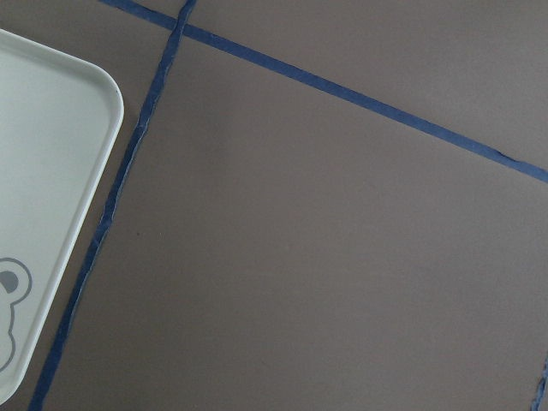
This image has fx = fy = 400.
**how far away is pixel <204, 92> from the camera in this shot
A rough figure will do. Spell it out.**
Thirty-two centimetres

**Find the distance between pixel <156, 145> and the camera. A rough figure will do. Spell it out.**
Thirty-one centimetres

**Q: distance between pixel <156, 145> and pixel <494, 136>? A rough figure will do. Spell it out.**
Twenty-nine centimetres

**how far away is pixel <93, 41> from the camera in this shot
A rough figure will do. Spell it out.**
Thirty-one centimetres

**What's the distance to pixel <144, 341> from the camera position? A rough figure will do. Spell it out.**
Thirty-one centimetres

